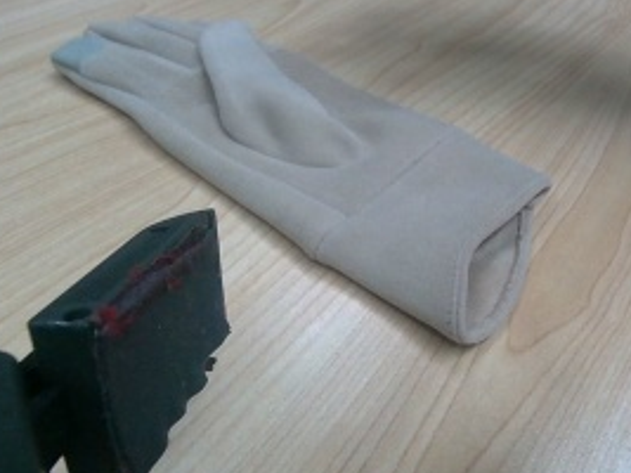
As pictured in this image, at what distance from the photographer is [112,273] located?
0.076 metres

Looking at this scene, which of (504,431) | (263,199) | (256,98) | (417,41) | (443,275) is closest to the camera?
(504,431)

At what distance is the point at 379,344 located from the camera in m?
0.152

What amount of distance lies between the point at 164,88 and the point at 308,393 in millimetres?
157

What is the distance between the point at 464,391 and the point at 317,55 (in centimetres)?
20.0

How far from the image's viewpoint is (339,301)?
0.164 meters

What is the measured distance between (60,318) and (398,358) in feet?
0.335

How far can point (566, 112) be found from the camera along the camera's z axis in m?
0.232

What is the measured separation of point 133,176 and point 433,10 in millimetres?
214

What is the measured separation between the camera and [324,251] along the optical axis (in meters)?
0.175

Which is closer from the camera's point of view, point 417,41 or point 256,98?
point 256,98

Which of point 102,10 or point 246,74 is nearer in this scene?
point 246,74

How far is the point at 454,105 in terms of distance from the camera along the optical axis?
9.42 inches

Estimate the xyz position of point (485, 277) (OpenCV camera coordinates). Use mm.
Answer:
(57, 14, 165)

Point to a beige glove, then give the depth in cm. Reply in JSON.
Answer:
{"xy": [315, 162], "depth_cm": 20.8}

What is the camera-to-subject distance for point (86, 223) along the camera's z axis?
195mm

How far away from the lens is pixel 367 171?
0.646 feet

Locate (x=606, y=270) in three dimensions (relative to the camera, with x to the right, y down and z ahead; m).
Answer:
(0.101, 0.012, 0.166)
